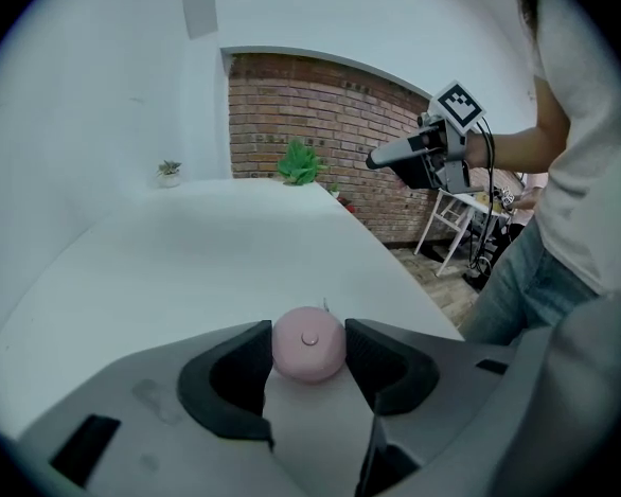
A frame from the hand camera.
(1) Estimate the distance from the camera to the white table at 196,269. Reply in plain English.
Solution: I'd say 149 mm.
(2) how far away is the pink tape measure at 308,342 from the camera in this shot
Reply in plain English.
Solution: Roughly 84 mm.
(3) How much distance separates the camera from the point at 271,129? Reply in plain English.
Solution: Approximately 821 mm.
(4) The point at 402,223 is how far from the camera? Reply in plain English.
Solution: It's roughly 1487 mm from the lens.
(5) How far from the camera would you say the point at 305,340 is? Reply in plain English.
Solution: About 85 mm.
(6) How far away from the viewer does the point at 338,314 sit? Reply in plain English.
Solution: Roughly 130 mm.
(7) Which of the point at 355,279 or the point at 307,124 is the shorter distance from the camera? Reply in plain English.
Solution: It looks like the point at 355,279 is nearer.
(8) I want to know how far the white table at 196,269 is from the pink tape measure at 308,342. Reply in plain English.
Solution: About 140 mm.
